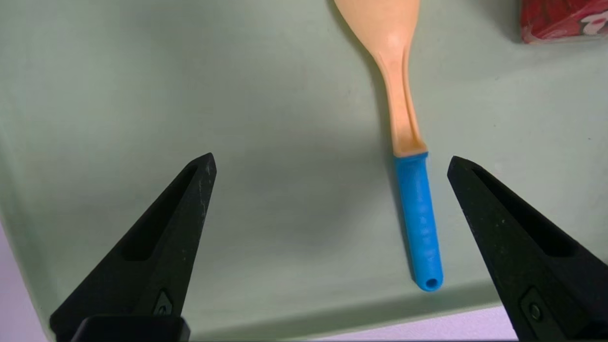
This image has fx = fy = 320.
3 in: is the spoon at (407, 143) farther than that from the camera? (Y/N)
Y
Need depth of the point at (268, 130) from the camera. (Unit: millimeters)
Roughly 163 mm.
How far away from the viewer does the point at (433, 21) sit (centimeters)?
It's about 15.0 cm away.
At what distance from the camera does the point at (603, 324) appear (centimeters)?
I'd estimate 6.0 cm.
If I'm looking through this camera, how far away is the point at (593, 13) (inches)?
Its depth is about 4.5 in.
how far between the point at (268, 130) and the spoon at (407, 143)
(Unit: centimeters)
Around 6.9 cm.
